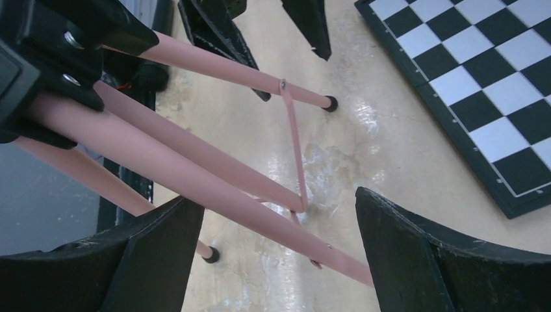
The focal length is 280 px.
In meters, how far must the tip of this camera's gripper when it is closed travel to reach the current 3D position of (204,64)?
0.101

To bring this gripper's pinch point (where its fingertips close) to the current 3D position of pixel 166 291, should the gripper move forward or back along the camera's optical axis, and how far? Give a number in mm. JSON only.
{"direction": "back", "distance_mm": 46}

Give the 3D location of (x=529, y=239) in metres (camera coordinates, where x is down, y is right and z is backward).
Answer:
(0.072, 0.226, -0.253)

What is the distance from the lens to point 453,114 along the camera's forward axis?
0.291 meters

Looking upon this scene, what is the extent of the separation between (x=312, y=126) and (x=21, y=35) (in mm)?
305

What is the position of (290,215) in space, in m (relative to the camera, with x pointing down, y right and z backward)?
(0.068, 0.011, -0.347)

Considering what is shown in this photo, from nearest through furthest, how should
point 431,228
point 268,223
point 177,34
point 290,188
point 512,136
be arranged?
point 431,228 < point 268,223 < point 512,136 < point 290,188 < point 177,34

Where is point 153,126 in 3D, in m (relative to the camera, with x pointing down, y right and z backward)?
(-0.019, -0.071, -0.157)

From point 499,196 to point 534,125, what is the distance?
0.076 m

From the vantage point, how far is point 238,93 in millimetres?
442

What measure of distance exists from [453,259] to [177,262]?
96 mm

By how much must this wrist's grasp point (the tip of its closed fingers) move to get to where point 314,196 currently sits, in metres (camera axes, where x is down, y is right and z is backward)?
(0.019, 0.043, -0.195)

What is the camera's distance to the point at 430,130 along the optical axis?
1.032 feet

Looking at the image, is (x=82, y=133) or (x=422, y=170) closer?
(x=82, y=133)

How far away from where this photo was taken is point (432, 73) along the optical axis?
31.2 centimetres

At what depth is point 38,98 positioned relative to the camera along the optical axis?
100mm

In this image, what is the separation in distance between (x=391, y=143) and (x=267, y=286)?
223mm

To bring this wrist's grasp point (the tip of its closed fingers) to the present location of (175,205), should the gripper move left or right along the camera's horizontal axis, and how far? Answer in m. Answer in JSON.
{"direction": "left", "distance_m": 0.040}

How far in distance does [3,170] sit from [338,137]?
2.476ft

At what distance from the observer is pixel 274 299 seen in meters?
0.325

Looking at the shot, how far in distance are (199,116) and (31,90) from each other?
369 mm

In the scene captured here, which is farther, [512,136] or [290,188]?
[290,188]

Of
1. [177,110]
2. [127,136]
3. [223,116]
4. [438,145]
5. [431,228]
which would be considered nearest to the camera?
[431,228]

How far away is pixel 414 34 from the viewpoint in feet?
1.095

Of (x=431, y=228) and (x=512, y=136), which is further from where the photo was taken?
(x=512, y=136)

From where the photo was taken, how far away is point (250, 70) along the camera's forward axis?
0.202m

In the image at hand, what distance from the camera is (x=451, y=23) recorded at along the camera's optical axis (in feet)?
1.051
